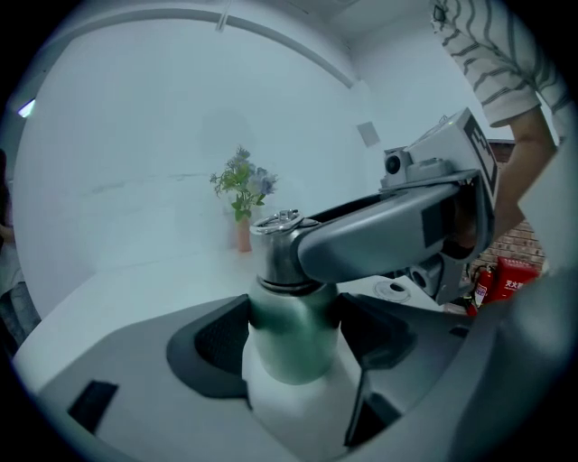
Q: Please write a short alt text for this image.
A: Fisheye view of a gripper around a pale green container, with a vase of flowers behind it.
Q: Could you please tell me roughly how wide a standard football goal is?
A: A standard football goal is 7.32 metres (24 feet) wide between the posts.
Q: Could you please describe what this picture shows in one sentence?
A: A fisheye view shows a gripper's dark-padded jaws around a pale green container with a metallic top, while a person's arm holds another grey device nearby and flowers stand in a vase on a white surface behind.
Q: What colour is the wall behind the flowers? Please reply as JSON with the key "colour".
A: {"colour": "white"}
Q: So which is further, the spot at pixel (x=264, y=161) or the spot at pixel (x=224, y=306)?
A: the spot at pixel (x=264, y=161)
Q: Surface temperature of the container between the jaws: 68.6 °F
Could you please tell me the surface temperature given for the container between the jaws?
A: 68.6 °F
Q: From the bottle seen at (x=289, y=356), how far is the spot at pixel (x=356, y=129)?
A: 1493 mm
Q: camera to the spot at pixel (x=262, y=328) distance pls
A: 74 mm
